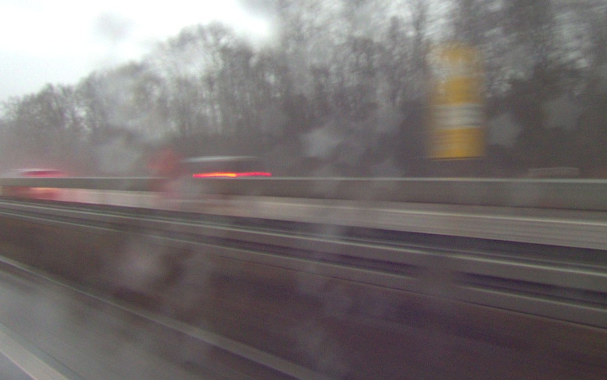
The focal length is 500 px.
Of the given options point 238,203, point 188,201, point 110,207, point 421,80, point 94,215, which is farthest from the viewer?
point 421,80

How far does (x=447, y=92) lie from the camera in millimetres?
19448

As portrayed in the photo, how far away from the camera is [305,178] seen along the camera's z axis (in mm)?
5086

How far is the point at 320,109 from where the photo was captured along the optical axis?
58.2m

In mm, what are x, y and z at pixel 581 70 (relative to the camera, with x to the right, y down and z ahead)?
(22094, -9153, 37272)

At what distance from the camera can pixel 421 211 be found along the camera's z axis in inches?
151

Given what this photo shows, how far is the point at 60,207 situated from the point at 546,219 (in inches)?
365

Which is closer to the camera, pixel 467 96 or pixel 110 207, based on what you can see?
pixel 110 207

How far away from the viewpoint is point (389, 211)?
4.10 meters

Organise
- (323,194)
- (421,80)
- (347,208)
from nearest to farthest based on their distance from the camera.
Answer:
(347,208) < (323,194) < (421,80)

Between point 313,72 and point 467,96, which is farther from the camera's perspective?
point 313,72

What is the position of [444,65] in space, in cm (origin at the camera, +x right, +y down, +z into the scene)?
(565, -481, 1929)

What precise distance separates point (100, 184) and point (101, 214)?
48cm

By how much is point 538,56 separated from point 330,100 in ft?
73.6

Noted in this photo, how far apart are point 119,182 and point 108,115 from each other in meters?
3.91

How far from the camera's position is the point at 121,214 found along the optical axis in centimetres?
810

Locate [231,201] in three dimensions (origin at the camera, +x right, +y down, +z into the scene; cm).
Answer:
(-76, 11, 558)

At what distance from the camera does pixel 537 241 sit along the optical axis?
3614 mm

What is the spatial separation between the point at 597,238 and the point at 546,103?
125 feet

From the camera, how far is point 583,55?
104 ft

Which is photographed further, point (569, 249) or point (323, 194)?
point (323, 194)

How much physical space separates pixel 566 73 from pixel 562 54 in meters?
1.57

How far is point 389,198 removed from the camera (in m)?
4.02
